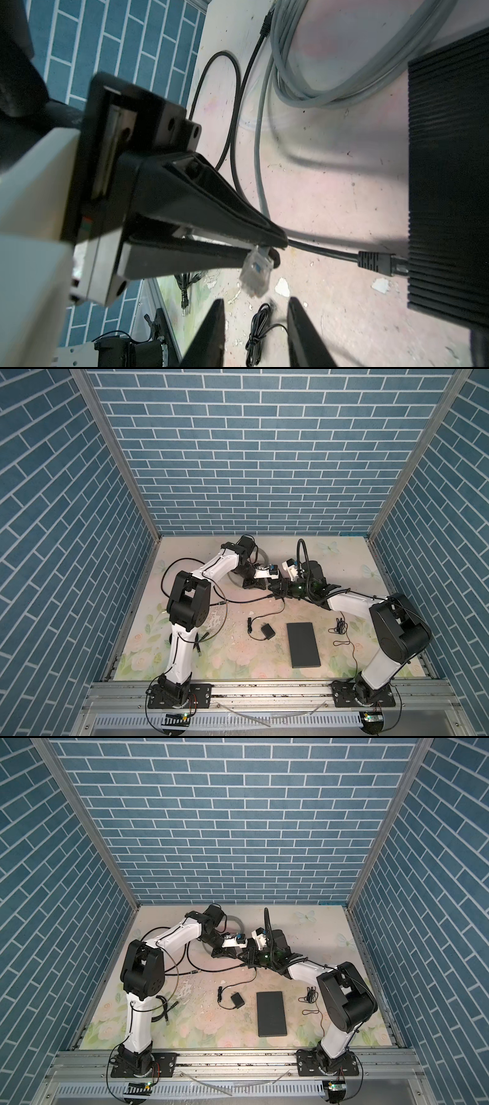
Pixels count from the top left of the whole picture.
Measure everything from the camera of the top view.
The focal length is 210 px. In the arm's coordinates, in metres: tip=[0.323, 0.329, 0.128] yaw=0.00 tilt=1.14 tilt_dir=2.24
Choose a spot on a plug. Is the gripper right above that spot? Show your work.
Plug: at (256, 272)
Where the gripper would land: (370, 290)
Gap right in the image ≈ 0.008 m, after correcting for the viewing angle (in raw pixels, the point is left of the landing spot)
Gap up in the image ≈ 0.014 m
Image right, in the arm's axes = (cos(yaw), sin(yaw)) = (cos(0.00), sin(0.00)) = (1.000, 0.000)
Image up, in the arm's axes = (-sin(yaw), cos(yaw)) = (0.000, 1.000)
Move = gap right × image right + gap up × image up = 0.008 × (1.000, 0.000) + 0.014 × (0.000, 1.000) = (0.008, 0.014) m
Goal = tip + move = (0.323, 0.329) + (0.008, 0.014) = (0.331, 0.343) m
Distance to move = √(0.008² + 0.014²) = 0.016 m
Lined up (within 0.02 m)? 0.016 < 0.02, so yes
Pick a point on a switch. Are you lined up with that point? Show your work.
Switch: at (481, 185)
Where the gripper would land: (370, 290)
Gap right in the image ≈ 0.075 m
Gap up in the image ≈ 0.051 m
Image right, in the arm's axes = (cos(yaw), sin(yaw)) = (cos(0.00), sin(0.00)) = (1.000, 0.000)
Image up, in the arm's axes = (-sin(yaw), cos(yaw)) = (0.000, 1.000)
Move = gap right × image right + gap up × image up = 0.075 × (1.000, 0.000) + 0.051 × (0.000, 1.000) = (0.075, 0.051) m
Goal = tip + move = (0.323, 0.329) + (0.075, 0.051) = (0.398, 0.380) m
Distance to move = √(0.075² + 0.051²) = 0.091 m
Lined up (within 0.02 m)? 0.091 ≥ 0.02, so no
